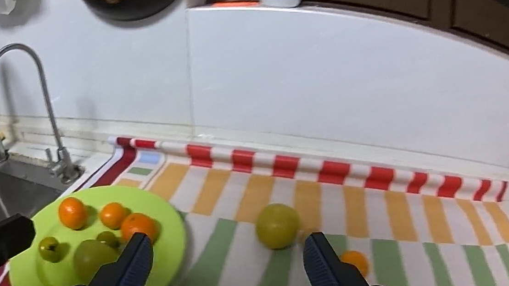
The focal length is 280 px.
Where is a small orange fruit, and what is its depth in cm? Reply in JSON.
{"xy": [72, 211], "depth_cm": 30.6}
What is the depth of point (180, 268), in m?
0.284
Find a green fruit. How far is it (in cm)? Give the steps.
Position in the image: (278, 222)
Opposite edges: (268, 246), (285, 205)
Apparent size = √((285 - 268)² + (246 - 205)²) = 44 px
Physical size ≈ 4.9 cm
Distance from the camera = focal length · physical size / apparent size = 280 · 4.9 / 44 = 31.2 cm
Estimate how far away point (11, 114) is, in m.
0.567
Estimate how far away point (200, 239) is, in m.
0.322
